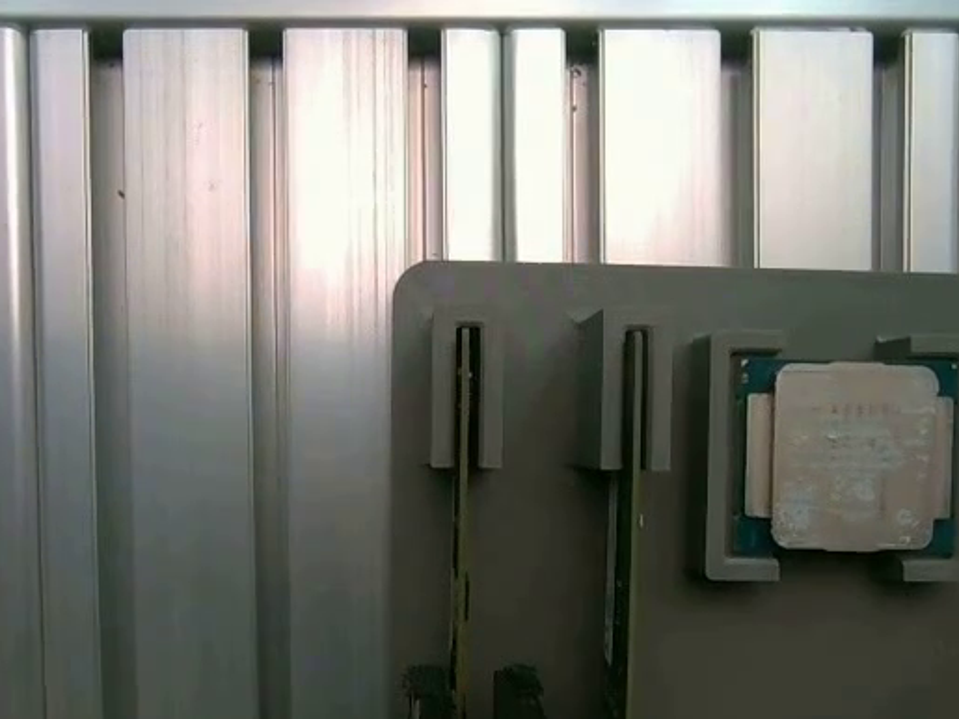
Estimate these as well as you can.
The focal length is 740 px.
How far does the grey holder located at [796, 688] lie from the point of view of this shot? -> About 18.0cm.
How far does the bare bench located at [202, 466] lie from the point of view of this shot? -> About 18.4cm.
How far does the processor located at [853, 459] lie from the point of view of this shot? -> About 16.6cm.
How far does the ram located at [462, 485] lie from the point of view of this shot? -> About 15.7cm.
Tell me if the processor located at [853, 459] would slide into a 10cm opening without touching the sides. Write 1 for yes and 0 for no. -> 1
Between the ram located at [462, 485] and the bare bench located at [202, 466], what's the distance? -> About 7.0cm.
